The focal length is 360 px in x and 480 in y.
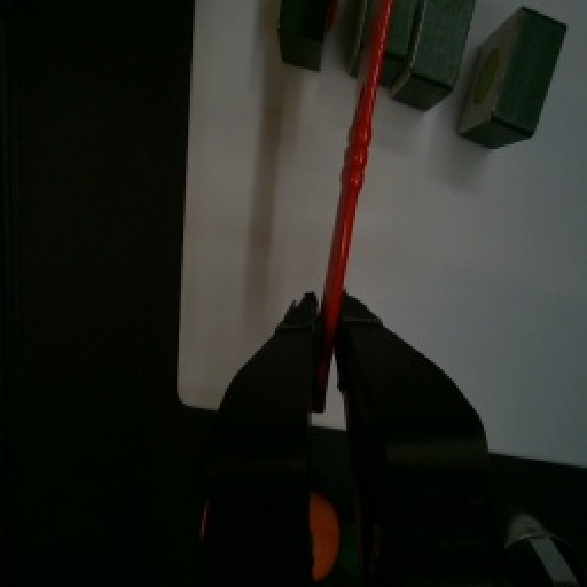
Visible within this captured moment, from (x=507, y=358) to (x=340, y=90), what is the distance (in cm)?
15.2

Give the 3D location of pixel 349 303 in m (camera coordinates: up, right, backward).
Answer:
(-0.003, 0.019, -0.130)

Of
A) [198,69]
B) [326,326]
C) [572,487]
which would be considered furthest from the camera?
[572,487]

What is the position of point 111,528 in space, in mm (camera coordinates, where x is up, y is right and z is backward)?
(-117, -123, -236)

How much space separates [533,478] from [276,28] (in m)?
0.252

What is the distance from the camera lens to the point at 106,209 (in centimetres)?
20.0

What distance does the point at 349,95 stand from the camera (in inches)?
7.41

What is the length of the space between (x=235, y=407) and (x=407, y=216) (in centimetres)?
15.0

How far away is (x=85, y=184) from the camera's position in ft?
0.649

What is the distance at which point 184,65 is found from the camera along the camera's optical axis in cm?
18.6

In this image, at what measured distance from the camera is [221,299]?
208 mm

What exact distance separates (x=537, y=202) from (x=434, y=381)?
160 mm

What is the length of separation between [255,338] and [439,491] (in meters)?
0.151

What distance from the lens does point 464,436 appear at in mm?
72

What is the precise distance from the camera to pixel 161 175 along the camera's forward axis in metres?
0.196

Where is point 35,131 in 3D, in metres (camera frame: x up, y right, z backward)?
(0.066, -0.142, -0.193)

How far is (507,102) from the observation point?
0.157 meters

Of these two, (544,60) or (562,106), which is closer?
(544,60)

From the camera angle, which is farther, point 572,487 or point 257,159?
point 572,487

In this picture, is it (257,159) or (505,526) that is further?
(505,526)

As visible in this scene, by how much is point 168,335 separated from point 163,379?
0.021 meters

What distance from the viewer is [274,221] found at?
0.200 metres

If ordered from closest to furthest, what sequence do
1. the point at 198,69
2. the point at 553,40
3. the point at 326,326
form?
the point at 326,326, the point at 553,40, the point at 198,69
